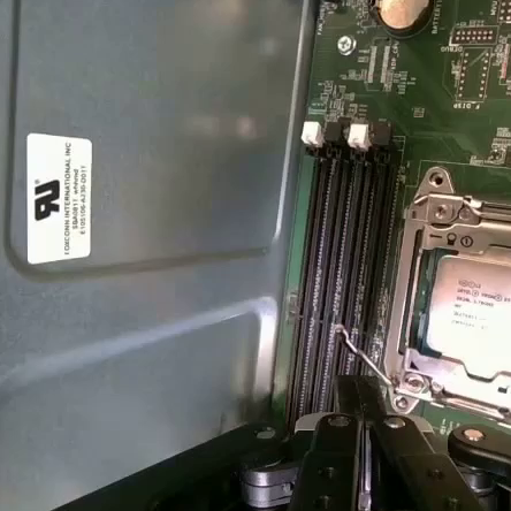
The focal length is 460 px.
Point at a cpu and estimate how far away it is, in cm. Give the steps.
Location: (492, 314)
Endpoints: (481, 378), (498, 264)
Span in pixels = sqrt((498 - 481)^2 + (378 - 264)^2) = 115 px
True span ≈ 4.3 cm
Distance = focal length * true span / span in pixels = 460 * 4.3 / 115 = 17.2 cm
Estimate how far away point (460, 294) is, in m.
0.17
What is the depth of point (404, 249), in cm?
18.3
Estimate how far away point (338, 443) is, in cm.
10.2
